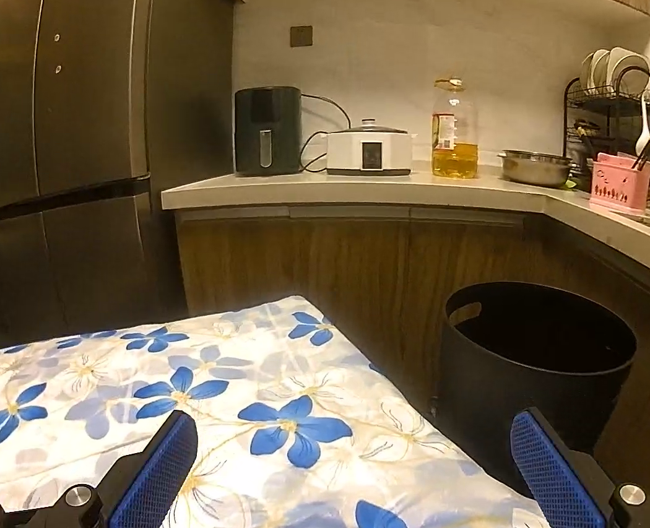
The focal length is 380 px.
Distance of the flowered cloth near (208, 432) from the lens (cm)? Roughly 30.0 cm from the viewpoint.
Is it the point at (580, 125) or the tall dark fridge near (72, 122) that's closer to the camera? The tall dark fridge near (72, 122) is closer to the camera.
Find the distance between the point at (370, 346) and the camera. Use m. Approximately 1.012 m.
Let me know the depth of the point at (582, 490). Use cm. About 5.9 cm.
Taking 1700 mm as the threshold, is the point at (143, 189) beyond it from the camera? no
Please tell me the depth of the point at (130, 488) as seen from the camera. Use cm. About 6.8 cm from the camera.
